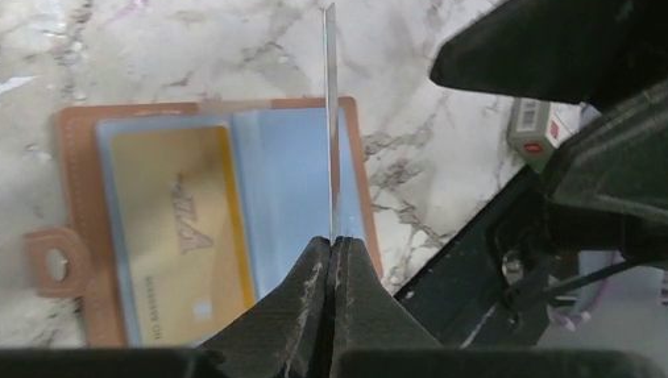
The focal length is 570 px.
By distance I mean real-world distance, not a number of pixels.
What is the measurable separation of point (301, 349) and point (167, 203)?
0.165m

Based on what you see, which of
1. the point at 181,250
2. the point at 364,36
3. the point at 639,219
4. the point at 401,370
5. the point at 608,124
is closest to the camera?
the point at 401,370

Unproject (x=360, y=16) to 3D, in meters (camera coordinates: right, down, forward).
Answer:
(0.016, -0.102, 0.334)

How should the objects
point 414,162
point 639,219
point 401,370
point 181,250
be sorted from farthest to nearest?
point 639,219 → point 414,162 → point 181,250 → point 401,370

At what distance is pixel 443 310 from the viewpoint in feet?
1.234

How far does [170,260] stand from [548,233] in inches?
13.31

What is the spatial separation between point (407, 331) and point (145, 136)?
171mm

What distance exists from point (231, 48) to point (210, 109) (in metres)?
0.034

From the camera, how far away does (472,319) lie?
0.397m

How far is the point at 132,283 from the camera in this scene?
0.719 feet

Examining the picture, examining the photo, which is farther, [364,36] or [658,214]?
[364,36]

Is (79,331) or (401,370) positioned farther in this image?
(79,331)

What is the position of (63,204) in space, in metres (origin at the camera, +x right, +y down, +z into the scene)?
(-0.097, 0.006, 0.211)

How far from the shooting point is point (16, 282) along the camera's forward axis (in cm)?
19.9

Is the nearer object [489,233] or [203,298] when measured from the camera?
[203,298]

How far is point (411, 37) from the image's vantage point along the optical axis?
1.212 ft

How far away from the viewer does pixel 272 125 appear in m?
0.271

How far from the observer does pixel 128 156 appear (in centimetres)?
22.2

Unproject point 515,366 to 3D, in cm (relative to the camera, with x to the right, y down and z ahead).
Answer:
(1.1, 1.0, 3.3)

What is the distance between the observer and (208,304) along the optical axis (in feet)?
0.792

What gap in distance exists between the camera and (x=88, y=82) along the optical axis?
22.0 centimetres

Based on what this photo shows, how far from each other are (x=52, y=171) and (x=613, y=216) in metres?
0.378

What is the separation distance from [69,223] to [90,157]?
25 mm
